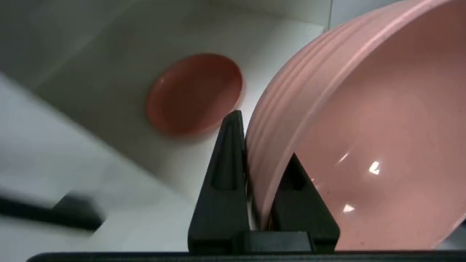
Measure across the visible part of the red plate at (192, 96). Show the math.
Real size ≈ 16.6 cm
Endpoints: (160, 132), (227, 58)
Size in the image = √((227 − 160)² + (132 − 58)²) = 100 px
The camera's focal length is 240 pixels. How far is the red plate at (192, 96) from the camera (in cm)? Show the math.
Depth = focal length × real size / size in the image = 240 × 16.6 / 100 = 39.8 cm
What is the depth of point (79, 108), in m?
0.451
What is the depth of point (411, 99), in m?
0.141
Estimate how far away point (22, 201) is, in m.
0.106
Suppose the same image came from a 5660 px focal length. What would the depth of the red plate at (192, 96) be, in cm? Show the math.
Depth = focal length × real size / size in the image = 5660 × 16.6 / 100 = 939.6 cm
